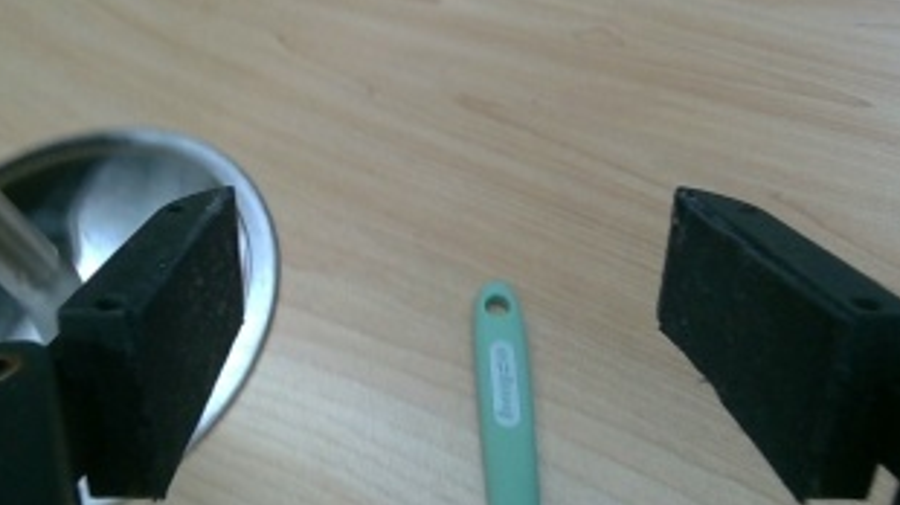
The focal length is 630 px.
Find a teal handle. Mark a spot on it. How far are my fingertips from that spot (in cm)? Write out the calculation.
Where the fingertips would meet: at (449, 222), depth ~ 11.2 cm
Teal handle: at (500, 343), depth ~ 18.3 cm
Forward = object depth - fingertip depth = 18.3 - 11.2 = 7.1 cm
Right of the fingertips ~ 2.1 cm
Down from the fingertips ~ 4.0 cm
Straight-line distance = sqrt(forward**2 + right**2 + down**2) = sqrt(7.1**2 + 2.1**2 + 4.0**2) = 8.4 cm
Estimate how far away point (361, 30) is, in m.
0.283
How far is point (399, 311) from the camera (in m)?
0.200
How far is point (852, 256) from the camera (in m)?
0.197
